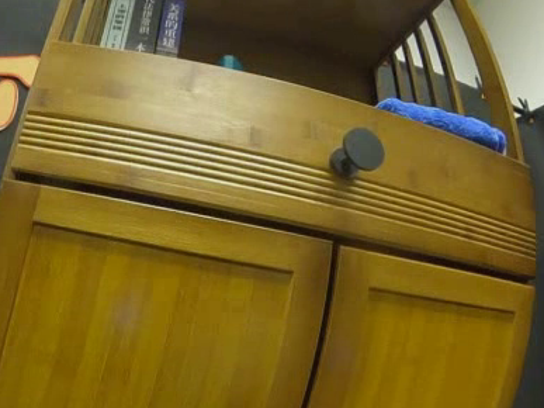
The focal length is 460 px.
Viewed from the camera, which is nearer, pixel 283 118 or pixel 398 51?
pixel 283 118

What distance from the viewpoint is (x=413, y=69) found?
2.816 ft

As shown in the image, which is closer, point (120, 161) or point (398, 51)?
point (120, 161)

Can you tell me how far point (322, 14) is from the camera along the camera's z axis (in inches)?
32.22

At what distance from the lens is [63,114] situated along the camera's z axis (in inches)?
12.91

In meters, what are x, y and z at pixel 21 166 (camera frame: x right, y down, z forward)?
(-0.187, -0.035, 0.301)

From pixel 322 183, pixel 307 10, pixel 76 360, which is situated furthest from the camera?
pixel 307 10

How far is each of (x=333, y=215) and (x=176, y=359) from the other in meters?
0.182

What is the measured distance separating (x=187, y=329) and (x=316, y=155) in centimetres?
19.8

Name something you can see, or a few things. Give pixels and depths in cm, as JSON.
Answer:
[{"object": "wooden shoe cabinet", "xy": [274, 138], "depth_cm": 38.8}, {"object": "round dark knob", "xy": [359, 154], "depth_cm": 37.1}]

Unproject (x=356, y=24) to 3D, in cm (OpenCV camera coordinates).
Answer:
(20.5, -39.0, 84.1)

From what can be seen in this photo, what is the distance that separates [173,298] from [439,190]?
28.9cm

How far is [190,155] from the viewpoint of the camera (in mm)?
354

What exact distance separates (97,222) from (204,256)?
0.280 feet

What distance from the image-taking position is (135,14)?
1.963 feet

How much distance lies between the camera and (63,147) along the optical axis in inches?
12.51

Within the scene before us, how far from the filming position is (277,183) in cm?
37.3

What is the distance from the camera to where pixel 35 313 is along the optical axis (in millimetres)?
277
